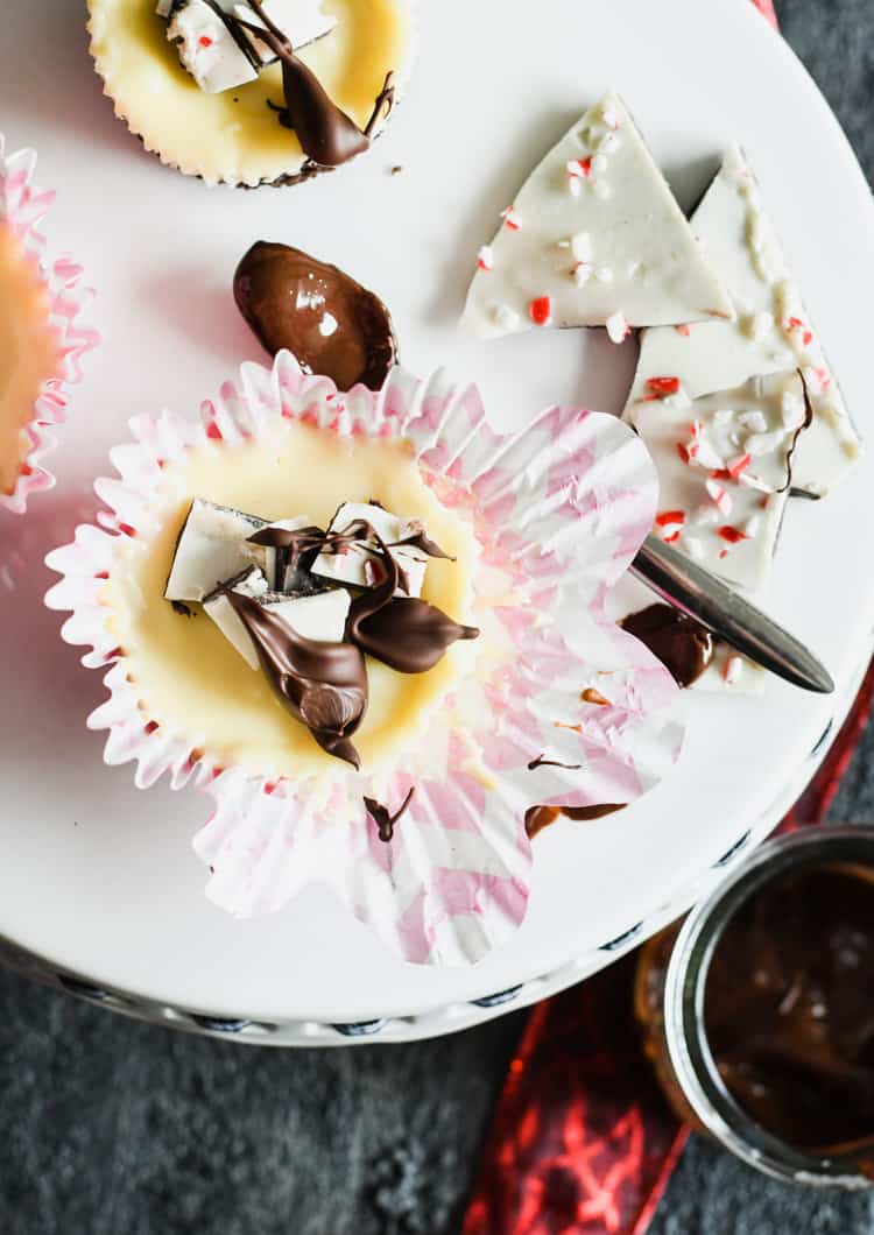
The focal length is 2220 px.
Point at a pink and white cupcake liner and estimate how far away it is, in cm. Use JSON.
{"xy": [486, 724], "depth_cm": 42.1}
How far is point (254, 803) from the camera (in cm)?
41.0
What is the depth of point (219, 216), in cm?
43.3
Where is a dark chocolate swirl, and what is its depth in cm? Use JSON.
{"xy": [310, 677], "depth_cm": 39.4}
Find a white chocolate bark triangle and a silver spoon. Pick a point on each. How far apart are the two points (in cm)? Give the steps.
White chocolate bark triangle: at (754, 330), depth ~ 44.0 cm
Silver spoon: at (727, 615), depth ~ 43.6 cm
Difference in the image plane ~ 5.7 cm
Depth difference = 44.0 - 43.6 = 0.4 cm
Total distance = sqrt(difference in the image plane**2 + depth difference**2) = sqrt(5.7**2 + 0.4**2) = 5.7 cm
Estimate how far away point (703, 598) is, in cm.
43.5
